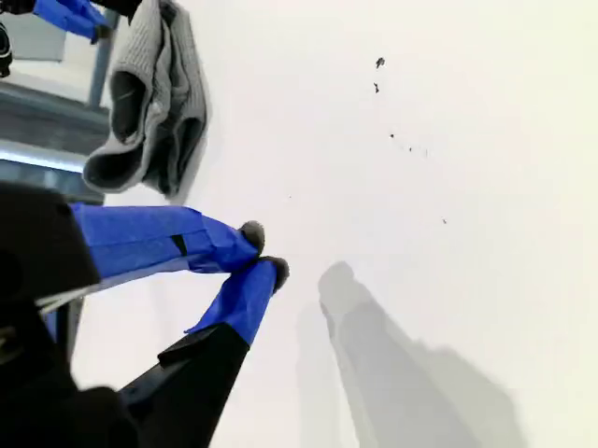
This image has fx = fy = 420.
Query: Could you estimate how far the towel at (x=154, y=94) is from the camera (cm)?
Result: The distance from the camera to the towel at (x=154, y=94) is 29.9 centimeters.
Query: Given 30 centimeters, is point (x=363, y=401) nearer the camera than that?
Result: yep
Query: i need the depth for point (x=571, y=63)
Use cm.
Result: Point (x=571, y=63) appears at a camera distance of 8.9 centimeters.
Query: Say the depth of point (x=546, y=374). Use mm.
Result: The range from the camera to point (x=546, y=374) is 86 millimeters.
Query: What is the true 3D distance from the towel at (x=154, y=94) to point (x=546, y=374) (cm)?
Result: The straight-line distance between the towel at (x=154, y=94) and point (x=546, y=374) is 29.0 centimeters.
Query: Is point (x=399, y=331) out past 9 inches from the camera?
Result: nope
